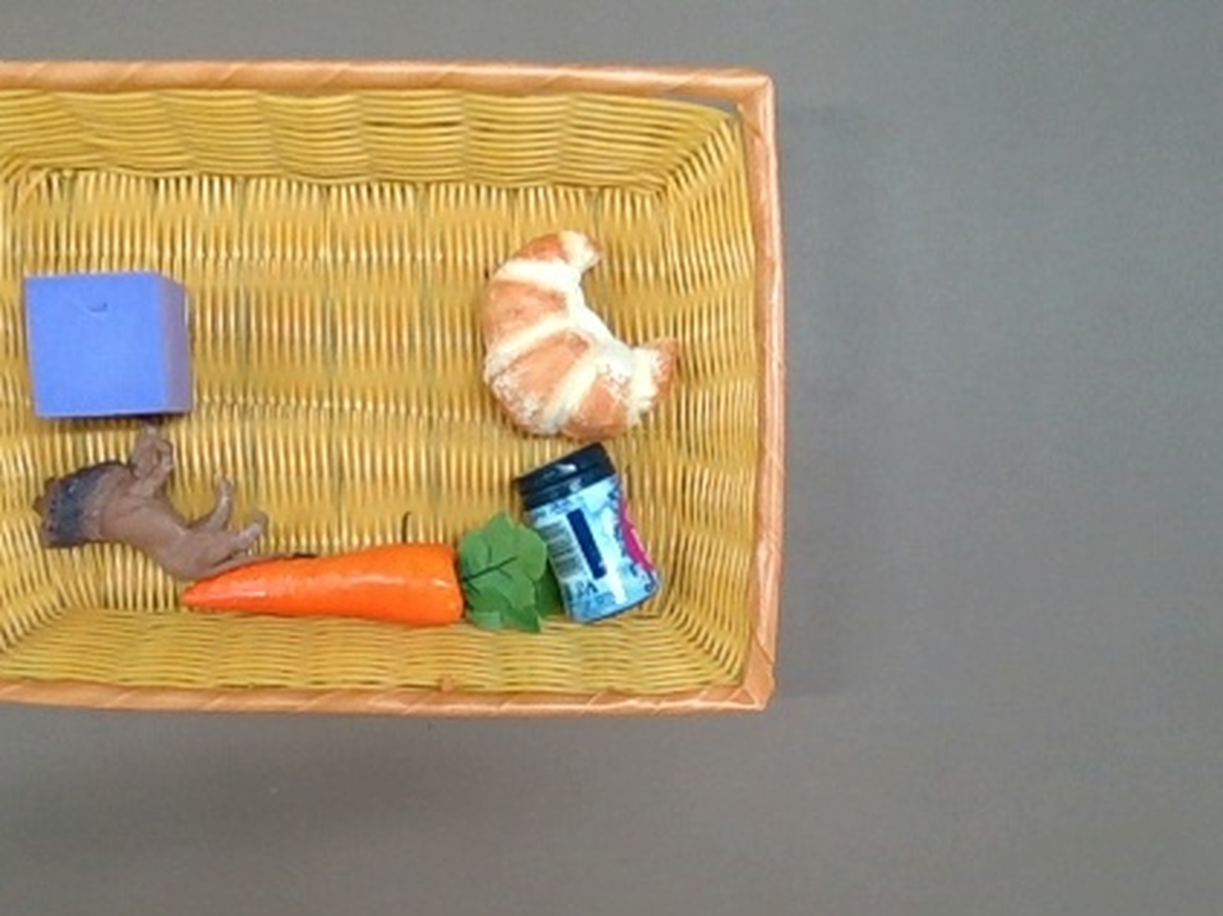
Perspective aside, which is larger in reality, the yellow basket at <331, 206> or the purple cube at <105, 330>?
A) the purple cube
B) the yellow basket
B) the yellow basket
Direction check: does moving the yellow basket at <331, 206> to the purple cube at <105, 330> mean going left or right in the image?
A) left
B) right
A) left
